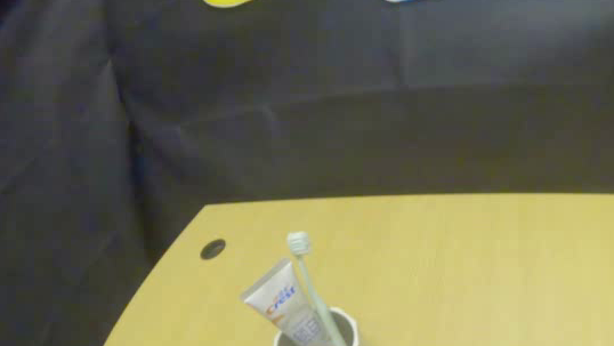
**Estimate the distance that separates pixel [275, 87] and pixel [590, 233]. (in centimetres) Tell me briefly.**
Somewhere around 67.0 centimetres.

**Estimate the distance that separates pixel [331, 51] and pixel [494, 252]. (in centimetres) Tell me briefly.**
Somewhere around 50.0 centimetres.

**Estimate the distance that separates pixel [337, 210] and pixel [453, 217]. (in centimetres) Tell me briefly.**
Somewhere around 21.4 centimetres.

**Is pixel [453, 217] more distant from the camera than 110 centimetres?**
no

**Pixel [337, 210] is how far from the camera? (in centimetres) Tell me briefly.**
Roughly 66.6 centimetres from the viewpoint.

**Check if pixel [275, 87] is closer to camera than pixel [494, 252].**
no

